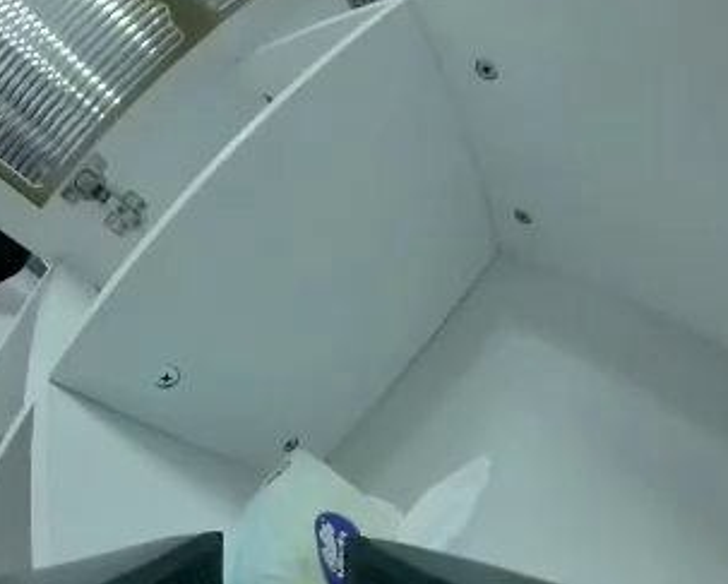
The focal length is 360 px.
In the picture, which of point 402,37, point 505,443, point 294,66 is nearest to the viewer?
point 402,37

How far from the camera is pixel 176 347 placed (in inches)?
7.11

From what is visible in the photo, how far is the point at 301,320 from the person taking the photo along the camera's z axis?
235 mm

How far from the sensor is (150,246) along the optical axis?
156 millimetres

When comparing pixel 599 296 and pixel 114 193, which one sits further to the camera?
pixel 114 193

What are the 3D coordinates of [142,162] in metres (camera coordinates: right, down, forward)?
(-0.246, -0.160, 0.370)

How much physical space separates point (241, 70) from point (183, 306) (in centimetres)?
36.6

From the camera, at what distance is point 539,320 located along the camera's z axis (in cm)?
31.3

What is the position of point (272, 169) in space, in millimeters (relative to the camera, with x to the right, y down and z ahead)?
(-46, -66, 188)

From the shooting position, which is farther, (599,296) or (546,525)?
(599,296)

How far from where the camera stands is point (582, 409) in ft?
0.835

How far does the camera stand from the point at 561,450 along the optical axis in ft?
0.800

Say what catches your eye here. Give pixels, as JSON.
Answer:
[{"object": "round blue sticker", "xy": [332, 551]}]

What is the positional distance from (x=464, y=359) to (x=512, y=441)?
0.274 ft

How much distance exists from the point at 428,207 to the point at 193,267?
0.589 feet

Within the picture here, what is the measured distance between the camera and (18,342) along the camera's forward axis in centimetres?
30.8

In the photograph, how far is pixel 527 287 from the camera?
13.29 inches

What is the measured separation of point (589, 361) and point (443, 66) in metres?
0.239
